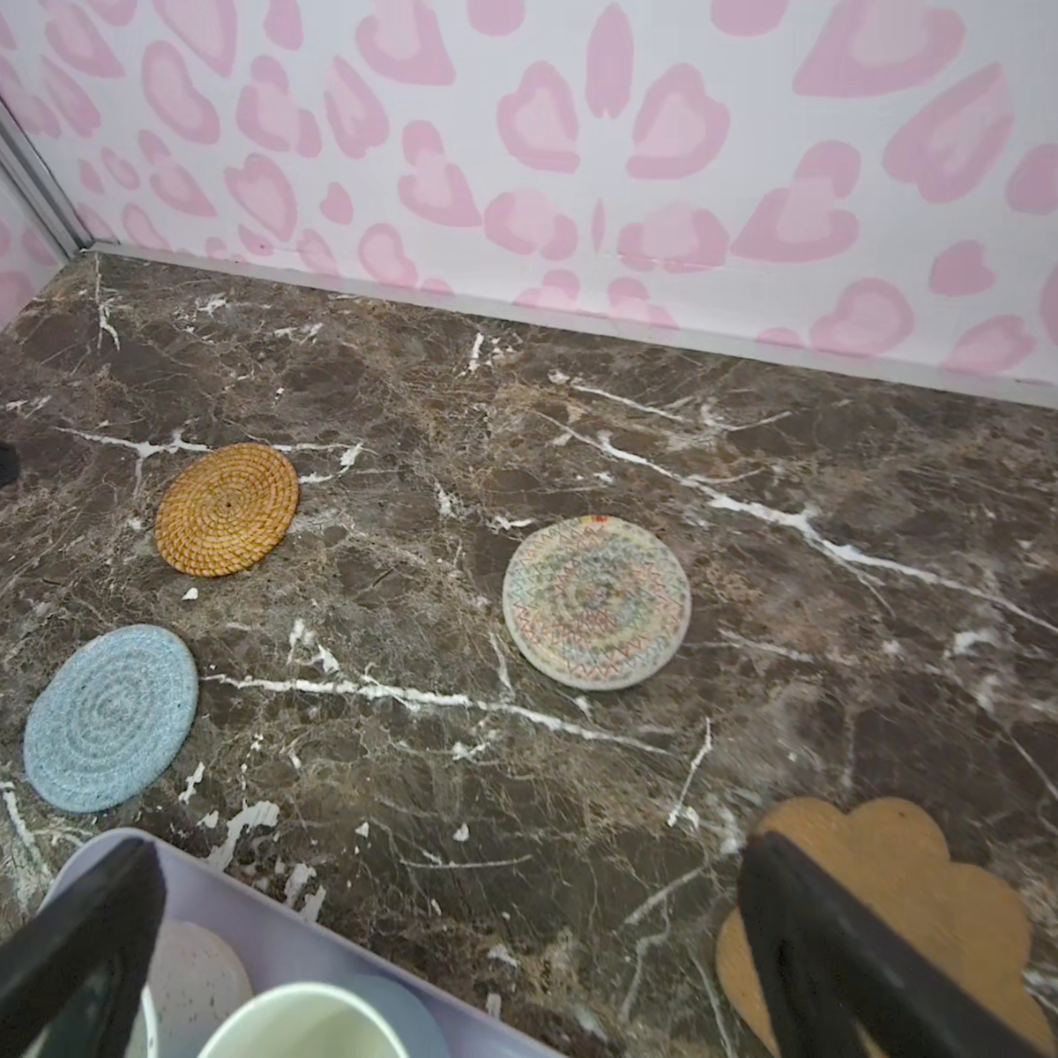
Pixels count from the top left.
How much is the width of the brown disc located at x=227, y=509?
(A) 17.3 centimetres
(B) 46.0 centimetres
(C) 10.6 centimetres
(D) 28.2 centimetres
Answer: (C)
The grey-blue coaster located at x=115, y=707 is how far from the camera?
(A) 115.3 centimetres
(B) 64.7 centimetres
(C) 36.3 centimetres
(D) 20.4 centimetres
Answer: (C)
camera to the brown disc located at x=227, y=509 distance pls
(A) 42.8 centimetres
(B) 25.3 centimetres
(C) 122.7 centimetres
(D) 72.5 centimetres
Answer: (A)
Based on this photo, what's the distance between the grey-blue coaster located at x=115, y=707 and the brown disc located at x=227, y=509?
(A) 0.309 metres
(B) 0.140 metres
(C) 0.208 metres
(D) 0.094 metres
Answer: (B)
